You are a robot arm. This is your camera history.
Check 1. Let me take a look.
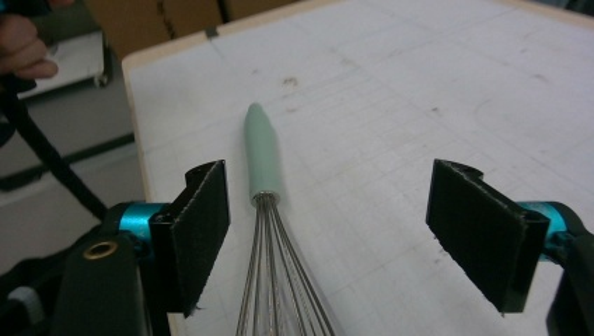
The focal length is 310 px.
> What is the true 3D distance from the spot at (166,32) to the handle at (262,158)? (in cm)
183.6
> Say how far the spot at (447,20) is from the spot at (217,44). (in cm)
31.8
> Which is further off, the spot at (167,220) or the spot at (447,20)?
spot at (447,20)
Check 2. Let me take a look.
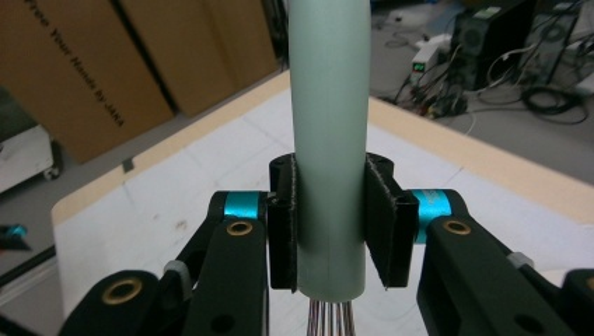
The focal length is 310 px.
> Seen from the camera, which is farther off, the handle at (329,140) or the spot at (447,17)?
spot at (447,17)
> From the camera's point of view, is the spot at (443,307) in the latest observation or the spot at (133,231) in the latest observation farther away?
spot at (133,231) in the latest observation
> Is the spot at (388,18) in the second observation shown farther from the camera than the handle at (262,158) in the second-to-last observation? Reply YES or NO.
YES
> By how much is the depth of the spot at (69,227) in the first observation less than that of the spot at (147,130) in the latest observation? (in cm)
88.0
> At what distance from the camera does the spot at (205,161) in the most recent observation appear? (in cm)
53.8
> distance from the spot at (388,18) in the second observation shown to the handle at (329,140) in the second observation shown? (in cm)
272.9
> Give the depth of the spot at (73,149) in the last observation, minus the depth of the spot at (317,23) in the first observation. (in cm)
134.5
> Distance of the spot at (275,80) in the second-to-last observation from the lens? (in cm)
35.1
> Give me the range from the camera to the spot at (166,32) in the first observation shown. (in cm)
173.4
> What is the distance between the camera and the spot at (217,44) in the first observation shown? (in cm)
43.7
